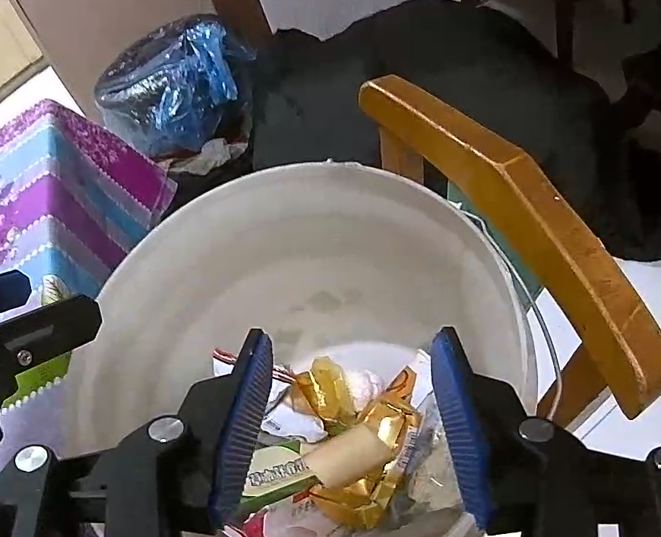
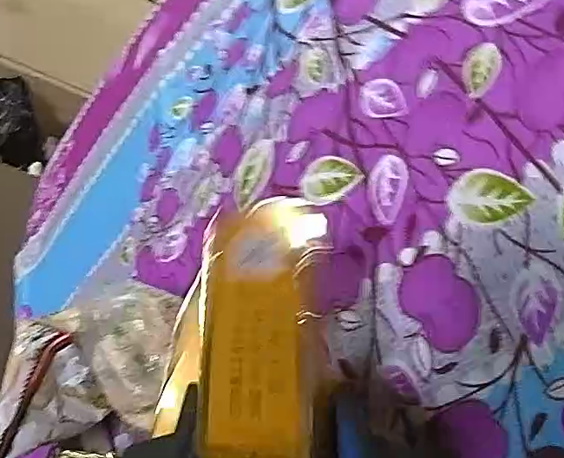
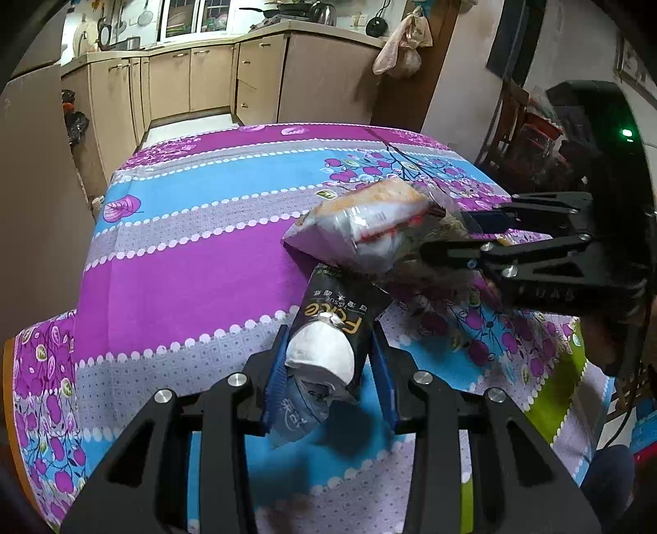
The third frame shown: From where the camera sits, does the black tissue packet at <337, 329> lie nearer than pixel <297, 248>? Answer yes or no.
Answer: Yes
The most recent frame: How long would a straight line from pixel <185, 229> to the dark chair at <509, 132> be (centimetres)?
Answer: 191.4 centimetres
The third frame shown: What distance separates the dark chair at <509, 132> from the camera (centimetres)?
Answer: 118.6 centimetres
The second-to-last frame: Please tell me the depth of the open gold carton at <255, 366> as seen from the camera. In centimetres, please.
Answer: 11.0 centimetres
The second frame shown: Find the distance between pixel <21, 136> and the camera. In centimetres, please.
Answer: 105.9 centimetres
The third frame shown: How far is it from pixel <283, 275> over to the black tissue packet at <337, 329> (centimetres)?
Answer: 6.9 centimetres
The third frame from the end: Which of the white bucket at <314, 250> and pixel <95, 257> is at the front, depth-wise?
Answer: The white bucket at <314, 250>
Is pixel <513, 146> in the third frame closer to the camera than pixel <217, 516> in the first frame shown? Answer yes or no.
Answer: No
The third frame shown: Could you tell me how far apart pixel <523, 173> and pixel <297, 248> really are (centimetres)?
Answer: 178.9 centimetres
